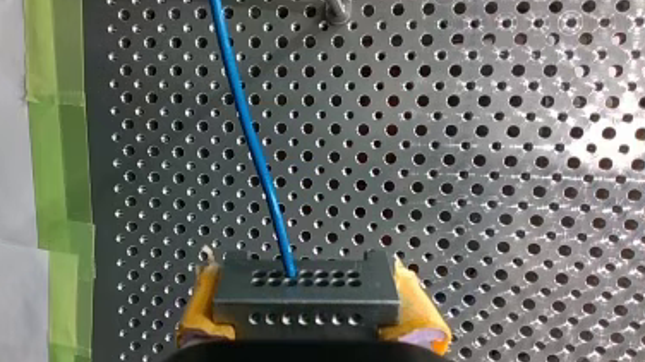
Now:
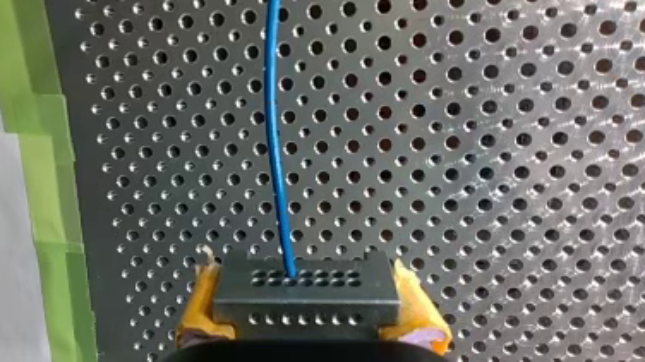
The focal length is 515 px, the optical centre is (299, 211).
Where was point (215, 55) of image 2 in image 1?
[223, 206]
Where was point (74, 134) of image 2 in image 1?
[98, 256]
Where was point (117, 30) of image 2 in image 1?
[146, 179]
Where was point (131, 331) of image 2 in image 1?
out of view
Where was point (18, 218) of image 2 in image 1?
[37, 321]
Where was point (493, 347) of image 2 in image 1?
out of view
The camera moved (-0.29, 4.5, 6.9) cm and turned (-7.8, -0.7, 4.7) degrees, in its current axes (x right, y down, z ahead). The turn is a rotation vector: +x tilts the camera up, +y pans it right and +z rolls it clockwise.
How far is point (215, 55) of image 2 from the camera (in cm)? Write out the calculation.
Match in image 1: (223, 206)
Lens distortion: small
Corrected for the turn = (223, 206) rotated by (7.8, 0.7, -4.7) degrees = (226, 142)
Parallax in y = 142 - 55 = 87 px
Pixels from centre = 142 - 211 = -69 px
Depth = (focal length × move down - pixels from centre × move ahead) / parallax = (515 × 4.5 - (-69) × 6.9) / 87 = (2317.5 - (-476.1)) / 87 = 2793.6 / 87 = 32.1 cm
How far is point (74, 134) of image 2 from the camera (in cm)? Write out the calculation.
Match in image 1: (98, 256)
Lens distortion: small
Corrected for the turn = (98, 256) rotated by (7.8, 0.7, -4.7) degrees = (108, 202)
Parallax in y = 202 - 134 = 68 px
Pixels from centre = 202 - 211 = -9 px
Depth = (focal length × move down - pixels from centre × move ahead) / parallax = (515 × 4.5 - (-9) × 6.9) / 68 = (2317.5 - (-62.1)) / 68 = 2379.6 / 68 = 35.0 cm
